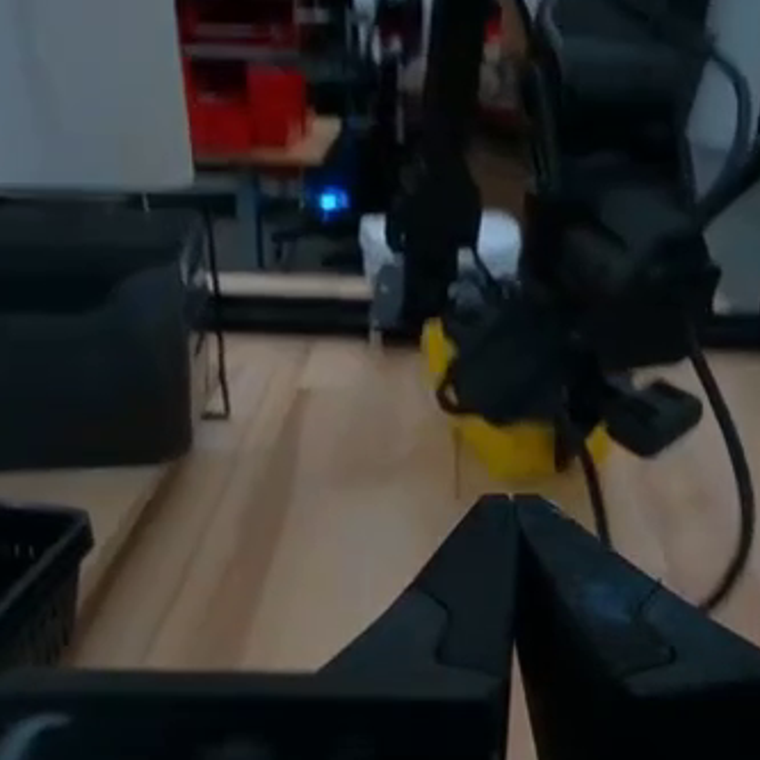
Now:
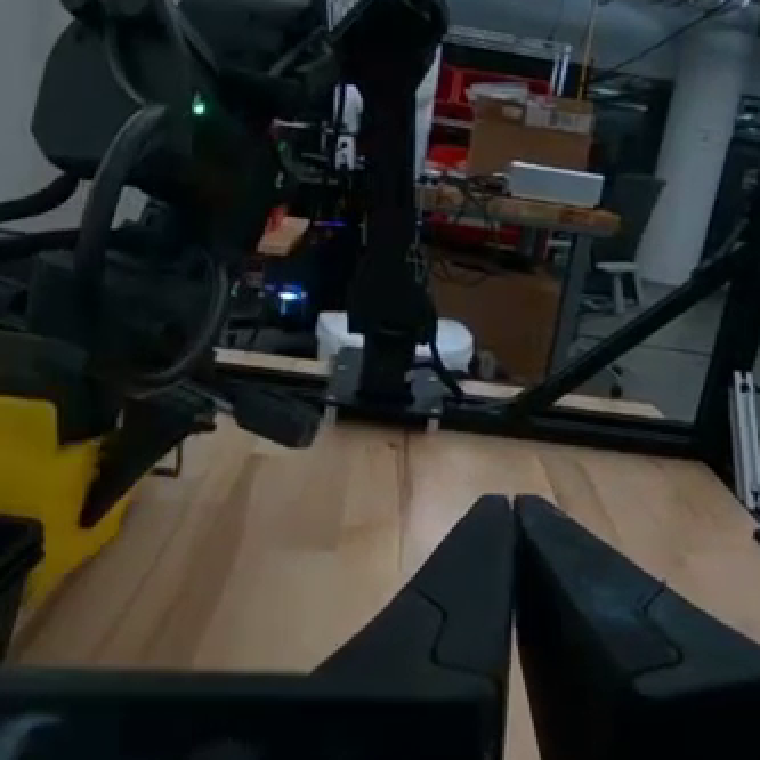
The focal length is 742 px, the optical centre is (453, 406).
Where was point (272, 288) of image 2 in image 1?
[312, 195]
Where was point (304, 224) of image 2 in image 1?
[336, 127]
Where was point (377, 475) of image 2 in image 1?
[429, 399]
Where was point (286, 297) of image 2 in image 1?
[327, 204]
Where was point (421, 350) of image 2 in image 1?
[464, 259]
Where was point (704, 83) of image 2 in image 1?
out of view
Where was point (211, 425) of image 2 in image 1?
moved
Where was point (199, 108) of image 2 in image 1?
moved
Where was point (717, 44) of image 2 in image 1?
out of view
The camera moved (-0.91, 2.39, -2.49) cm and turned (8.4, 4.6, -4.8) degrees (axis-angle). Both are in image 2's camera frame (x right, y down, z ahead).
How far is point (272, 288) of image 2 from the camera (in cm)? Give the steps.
Same point in image 1: (312, 195)
Lens distortion: small
Without the rotation = (312, 195) rotated by (-8.4, -4.6, 4.8) degrees = (268, 293)
Parallax in y = 293 − 288 = 5 px, too small to triangulate
Estimated depth ≈ 318.8 cm
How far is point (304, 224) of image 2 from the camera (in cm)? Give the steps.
Same point in image 1: (336, 127)
Lens distortion: small
Without the rotation = (336, 127) rotated by (-8.4, -4.6, 4.8) degrees = (299, 232)
Parallax in y = 232 − 224 = 8 px, too small to triangulate
Estimated depth ≈ 251.8 cm
